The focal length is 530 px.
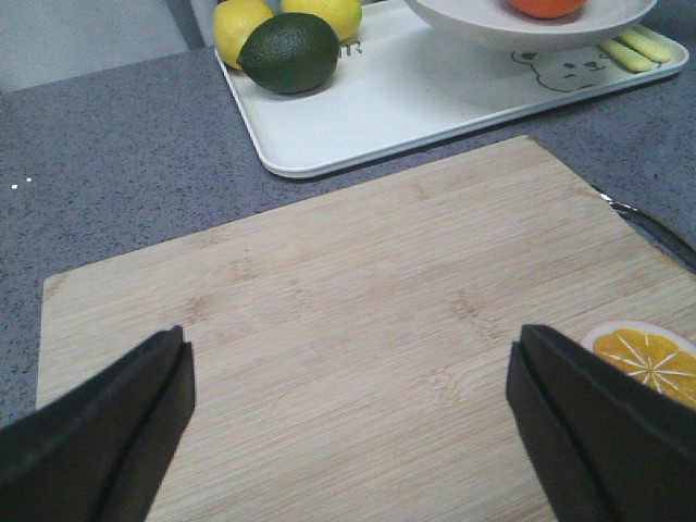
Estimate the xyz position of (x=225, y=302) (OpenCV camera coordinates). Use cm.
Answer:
(-6.8, 3.6, 29.3)

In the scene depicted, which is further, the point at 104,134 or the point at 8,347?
the point at 104,134

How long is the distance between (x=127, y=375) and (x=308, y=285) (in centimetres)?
21.4

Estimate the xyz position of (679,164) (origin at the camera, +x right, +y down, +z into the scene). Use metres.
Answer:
(0.223, -0.049, 0.363)

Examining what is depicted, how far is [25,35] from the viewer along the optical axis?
20.28 inches

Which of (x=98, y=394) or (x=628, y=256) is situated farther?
(x=628, y=256)

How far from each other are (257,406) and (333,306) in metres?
0.066

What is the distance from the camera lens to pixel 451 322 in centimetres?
27.3

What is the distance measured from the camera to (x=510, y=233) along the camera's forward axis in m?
0.317

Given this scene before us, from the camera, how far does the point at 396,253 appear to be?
311 mm

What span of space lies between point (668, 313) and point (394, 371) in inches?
5.50

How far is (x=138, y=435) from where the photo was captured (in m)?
0.087

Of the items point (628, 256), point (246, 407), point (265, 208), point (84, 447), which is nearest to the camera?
point (84, 447)

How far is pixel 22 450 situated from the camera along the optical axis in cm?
6.4

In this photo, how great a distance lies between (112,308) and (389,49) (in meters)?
0.373

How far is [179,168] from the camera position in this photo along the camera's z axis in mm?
417

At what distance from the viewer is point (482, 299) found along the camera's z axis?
0.282 metres

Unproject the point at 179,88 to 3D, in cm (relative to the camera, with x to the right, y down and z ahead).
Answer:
(-16.2, -14.2, 51.5)

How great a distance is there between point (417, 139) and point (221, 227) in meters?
0.160

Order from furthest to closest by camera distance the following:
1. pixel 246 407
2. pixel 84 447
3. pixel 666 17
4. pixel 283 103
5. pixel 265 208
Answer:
pixel 666 17
pixel 283 103
pixel 265 208
pixel 246 407
pixel 84 447

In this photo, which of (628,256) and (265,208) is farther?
(265,208)

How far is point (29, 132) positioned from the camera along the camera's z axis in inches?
18.77

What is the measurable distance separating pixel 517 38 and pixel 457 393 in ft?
0.818
